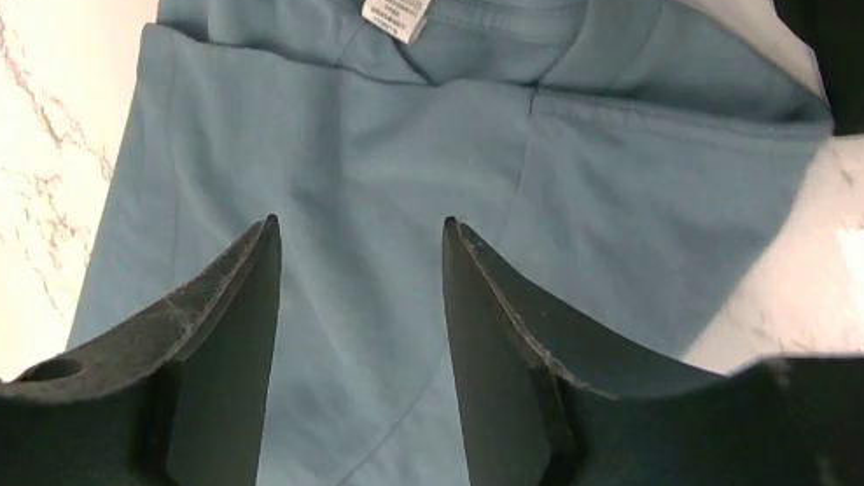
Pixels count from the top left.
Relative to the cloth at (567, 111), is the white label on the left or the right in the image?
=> left
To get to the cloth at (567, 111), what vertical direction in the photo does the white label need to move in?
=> down
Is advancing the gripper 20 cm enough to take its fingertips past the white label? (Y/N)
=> Y
